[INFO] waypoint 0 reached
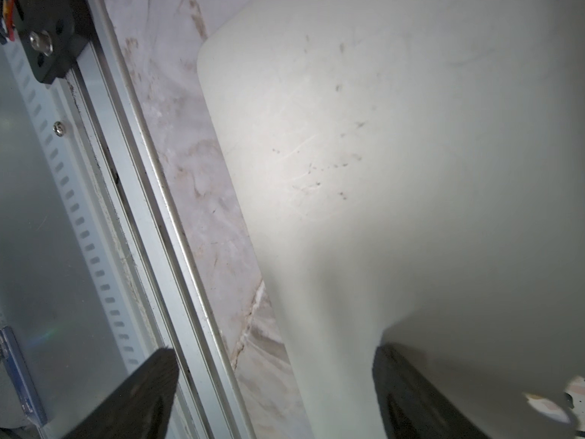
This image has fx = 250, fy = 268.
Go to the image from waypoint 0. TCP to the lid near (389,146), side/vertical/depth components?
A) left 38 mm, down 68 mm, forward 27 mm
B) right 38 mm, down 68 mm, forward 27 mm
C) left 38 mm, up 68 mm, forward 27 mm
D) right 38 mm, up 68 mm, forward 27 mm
D) right 38 mm, up 68 mm, forward 27 mm
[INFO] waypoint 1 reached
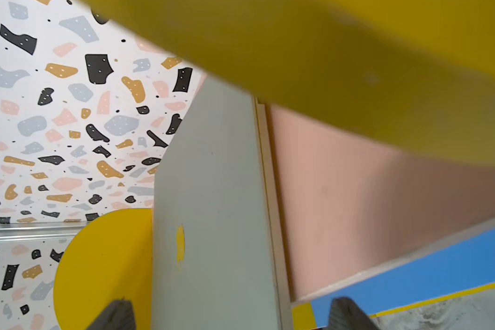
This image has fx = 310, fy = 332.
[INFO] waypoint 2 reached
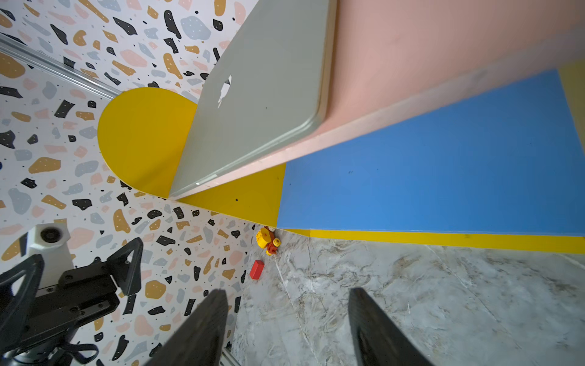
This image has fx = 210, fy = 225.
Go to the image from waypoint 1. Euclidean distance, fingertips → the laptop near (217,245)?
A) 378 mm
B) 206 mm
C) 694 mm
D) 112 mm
D) 112 mm
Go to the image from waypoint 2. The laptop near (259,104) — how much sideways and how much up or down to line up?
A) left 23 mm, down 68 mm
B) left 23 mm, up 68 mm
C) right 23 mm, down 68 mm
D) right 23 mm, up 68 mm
B) left 23 mm, up 68 mm
